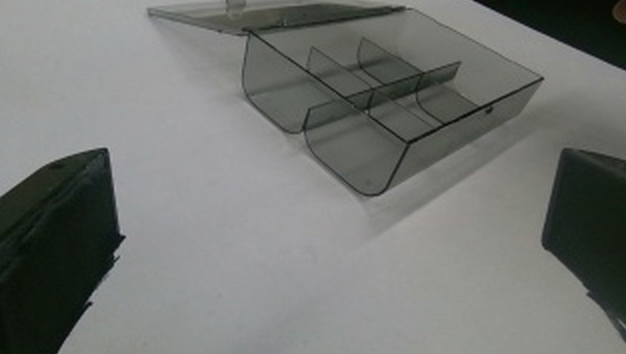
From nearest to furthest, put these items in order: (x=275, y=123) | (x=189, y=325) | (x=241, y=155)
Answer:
(x=189, y=325) < (x=241, y=155) < (x=275, y=123)

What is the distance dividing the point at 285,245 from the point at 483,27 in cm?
45.7

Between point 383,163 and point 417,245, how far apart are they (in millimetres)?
45

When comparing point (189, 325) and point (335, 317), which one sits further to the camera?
point (335, 317)

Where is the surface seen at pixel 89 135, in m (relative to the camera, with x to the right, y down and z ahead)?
(-0.117, -0.022, 0.217)

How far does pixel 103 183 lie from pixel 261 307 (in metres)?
0.109

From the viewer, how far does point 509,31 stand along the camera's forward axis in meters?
0.547

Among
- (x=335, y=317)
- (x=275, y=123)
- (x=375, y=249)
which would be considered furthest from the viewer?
(x=275, y=123)

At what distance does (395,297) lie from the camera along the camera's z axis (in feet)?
0.640

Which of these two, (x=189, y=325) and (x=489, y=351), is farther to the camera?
(x=489, y=351)

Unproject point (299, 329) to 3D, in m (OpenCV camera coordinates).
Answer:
(-0.006, 0.059, 0.171)

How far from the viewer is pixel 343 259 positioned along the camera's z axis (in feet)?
0.666

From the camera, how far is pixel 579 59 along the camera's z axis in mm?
527

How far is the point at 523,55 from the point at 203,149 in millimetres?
408

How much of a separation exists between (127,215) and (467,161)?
0.703ft

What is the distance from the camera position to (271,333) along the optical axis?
0.166 metres

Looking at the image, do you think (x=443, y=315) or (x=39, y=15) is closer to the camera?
(x=443, y=315)

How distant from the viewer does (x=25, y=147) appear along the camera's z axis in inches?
7.83

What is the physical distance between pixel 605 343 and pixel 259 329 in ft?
0.524

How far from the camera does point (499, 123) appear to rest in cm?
31.3

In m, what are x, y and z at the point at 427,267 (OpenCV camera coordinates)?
(0.054, 0.043, 0.214)

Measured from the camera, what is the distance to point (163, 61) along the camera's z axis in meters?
0.290

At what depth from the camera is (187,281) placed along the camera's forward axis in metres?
0.172
